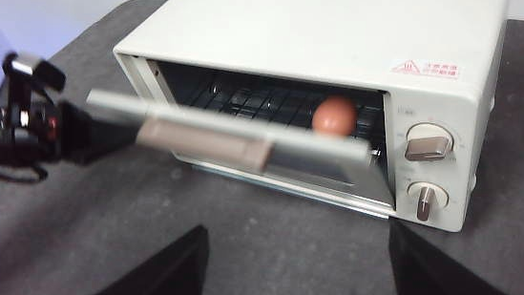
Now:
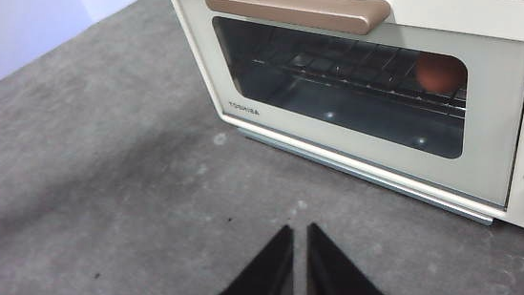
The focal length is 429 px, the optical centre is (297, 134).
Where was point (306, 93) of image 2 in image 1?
hidden
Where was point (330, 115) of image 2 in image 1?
hidden
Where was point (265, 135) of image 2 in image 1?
[216, 168]
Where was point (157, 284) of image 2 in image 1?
out of view
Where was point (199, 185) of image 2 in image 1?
[167, 216]
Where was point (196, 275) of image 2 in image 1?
hidden
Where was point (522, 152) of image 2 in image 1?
[398, 174]
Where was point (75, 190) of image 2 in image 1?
[57, 234]
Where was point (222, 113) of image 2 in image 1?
[177, 154]
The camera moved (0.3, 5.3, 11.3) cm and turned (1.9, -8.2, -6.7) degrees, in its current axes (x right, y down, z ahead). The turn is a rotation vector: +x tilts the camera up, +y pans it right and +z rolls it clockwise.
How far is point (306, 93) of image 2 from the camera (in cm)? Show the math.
In image 1: hidden, so can't triangulate
Depth by eye ≈ 49.3 cm
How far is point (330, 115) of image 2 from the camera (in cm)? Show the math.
In image 1: hidden, so can't triangulate
Depth by eye ≈ 45.7 cm
